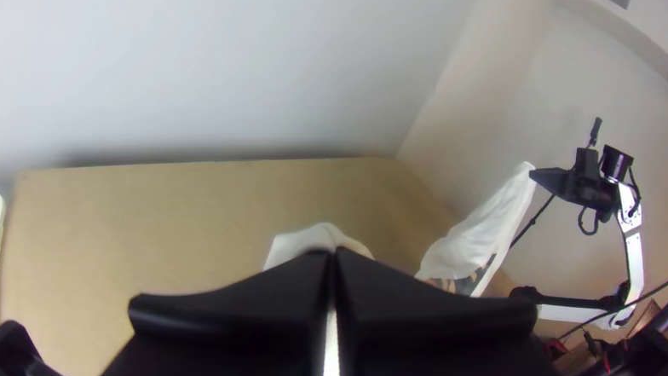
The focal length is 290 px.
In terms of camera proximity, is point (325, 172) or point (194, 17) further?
point (325, 172)

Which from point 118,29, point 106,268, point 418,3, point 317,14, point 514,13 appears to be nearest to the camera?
point 106,268

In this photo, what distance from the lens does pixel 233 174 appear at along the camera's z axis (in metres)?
0.68

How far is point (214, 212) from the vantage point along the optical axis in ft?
1.85

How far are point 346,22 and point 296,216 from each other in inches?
23.70

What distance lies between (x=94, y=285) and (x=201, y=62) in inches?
23.36

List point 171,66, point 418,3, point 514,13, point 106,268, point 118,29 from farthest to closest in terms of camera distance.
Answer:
point 514,13 > point 418,3 > point 171,66 > point 118,29 > point 106,268

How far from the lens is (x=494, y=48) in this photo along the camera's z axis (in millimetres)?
1247

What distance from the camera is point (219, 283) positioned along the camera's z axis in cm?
44.9

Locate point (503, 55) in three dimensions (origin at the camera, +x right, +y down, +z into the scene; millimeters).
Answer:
(955, -732, 1333)

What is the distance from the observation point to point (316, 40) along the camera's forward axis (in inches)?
31.52

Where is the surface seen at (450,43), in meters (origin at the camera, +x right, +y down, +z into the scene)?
(0.502, -0.617, 1.082)

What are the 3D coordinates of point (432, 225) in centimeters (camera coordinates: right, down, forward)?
(29.5, 11.4, 84.5)

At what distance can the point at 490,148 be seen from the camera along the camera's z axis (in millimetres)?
1598

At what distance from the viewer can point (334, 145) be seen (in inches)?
45.10

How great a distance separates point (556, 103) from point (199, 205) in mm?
1947

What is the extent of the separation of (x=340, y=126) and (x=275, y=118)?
27.7 centimetres

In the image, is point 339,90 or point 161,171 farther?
point 339,90

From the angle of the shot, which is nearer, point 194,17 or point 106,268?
point 106,268

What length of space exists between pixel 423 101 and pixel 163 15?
1089 millimetres

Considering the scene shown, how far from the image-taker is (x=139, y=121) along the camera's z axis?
2.204 feet

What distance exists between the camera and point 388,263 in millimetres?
646

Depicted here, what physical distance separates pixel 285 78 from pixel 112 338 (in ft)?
2.61
